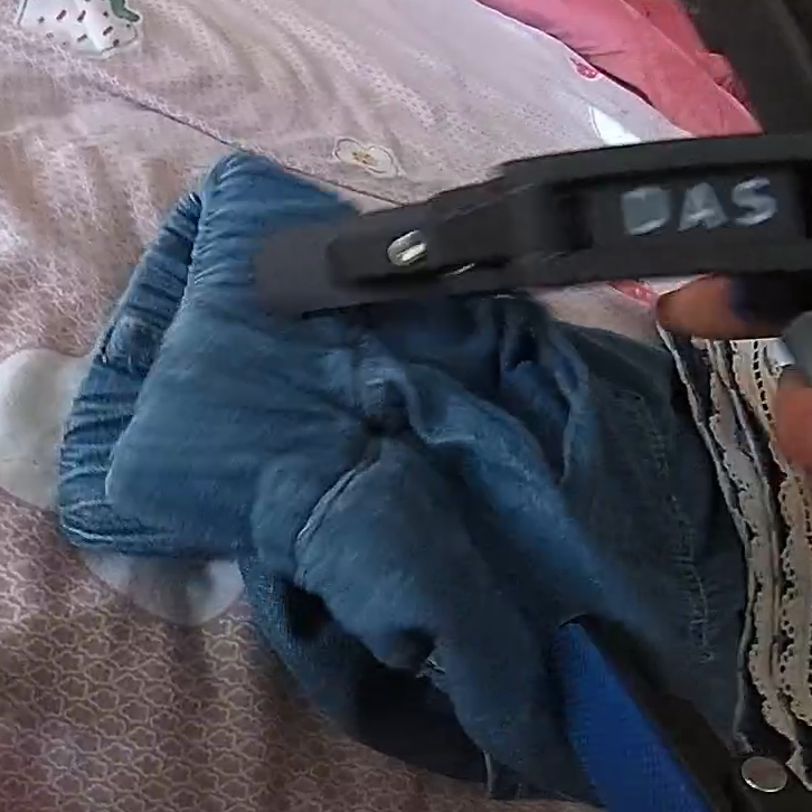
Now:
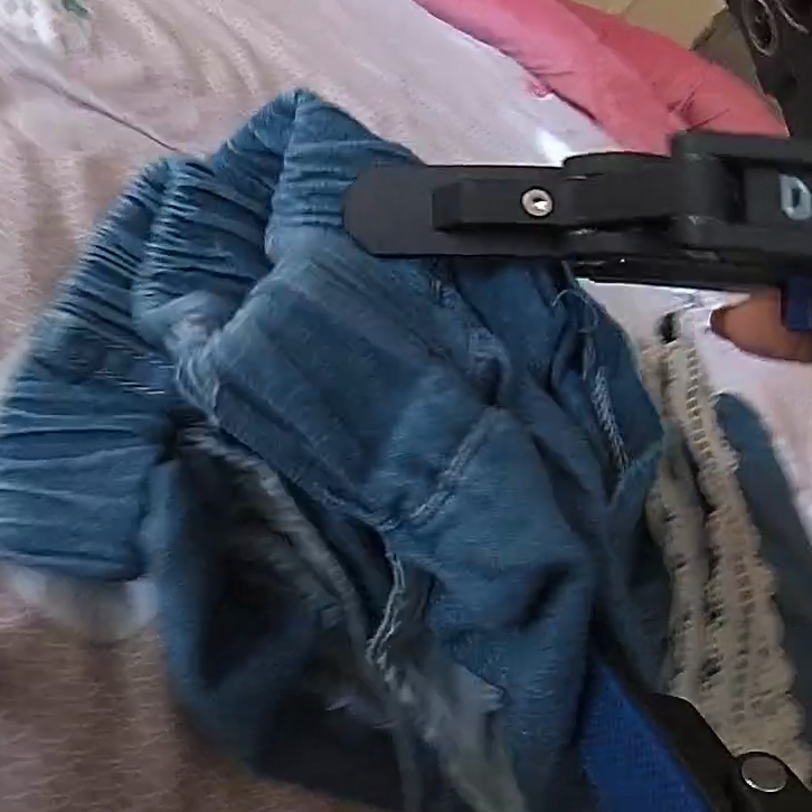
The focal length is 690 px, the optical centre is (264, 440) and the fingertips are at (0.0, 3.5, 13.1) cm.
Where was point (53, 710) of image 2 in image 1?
[138, 692]
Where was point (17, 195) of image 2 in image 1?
[85, 198]
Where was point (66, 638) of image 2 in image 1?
[152, 621]
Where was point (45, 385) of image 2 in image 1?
[112, 385]
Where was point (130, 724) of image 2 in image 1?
[213, 704]
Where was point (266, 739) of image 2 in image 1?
[356, 713]
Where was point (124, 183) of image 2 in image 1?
[187, 184]
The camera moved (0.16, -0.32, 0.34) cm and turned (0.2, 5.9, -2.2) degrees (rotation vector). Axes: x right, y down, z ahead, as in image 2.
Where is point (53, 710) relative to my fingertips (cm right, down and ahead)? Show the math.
In image 1: (138, 692)
Lens distortion: too large to triangulate
Depth ≈ 11.6 cm
Right of the camera ≈ -3.9 cm
Down from the camera ≈ 5.0 cm
Offset = (right, down, depth) − fingertips = (-3.9, 5.0, 11.6) − (0.0, 3.5, 13.1) = (-3.9, 1.5, -1.5) cm
Between the fingers? maybe
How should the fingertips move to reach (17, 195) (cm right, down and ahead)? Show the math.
In image 1: (85, 198)
Lens distortion: too large to triangulate
Depth ≈ 17.4 cm
Right of the camera ≈ -6.9 cm
Down from the camera ≈ -6.8 cm
Offset = (right, down, depth) − fingertips = (-6.9, -6.8, 17.4) − (0.0, 3.5, 13.1) = (-6.9, -10.3, 4.3) cm
Between the fingers? no
